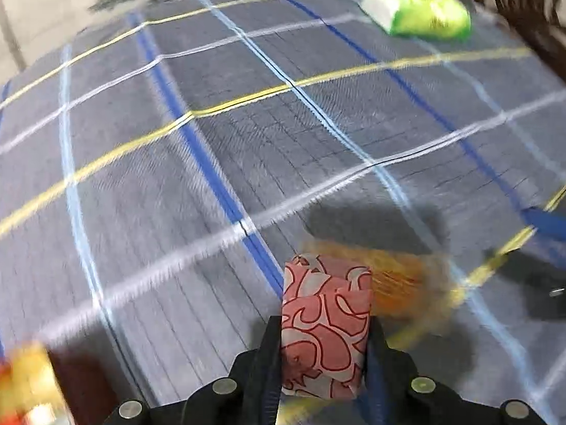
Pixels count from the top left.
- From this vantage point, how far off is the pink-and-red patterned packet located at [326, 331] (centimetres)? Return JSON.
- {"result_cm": 10.1}
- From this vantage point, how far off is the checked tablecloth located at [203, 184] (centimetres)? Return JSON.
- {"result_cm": 20.0}
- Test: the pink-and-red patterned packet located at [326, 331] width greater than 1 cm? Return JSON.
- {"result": true}
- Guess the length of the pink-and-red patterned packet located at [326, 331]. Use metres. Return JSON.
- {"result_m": 0.053}
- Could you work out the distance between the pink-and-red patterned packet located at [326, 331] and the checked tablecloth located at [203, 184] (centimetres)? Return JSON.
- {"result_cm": 14.6}
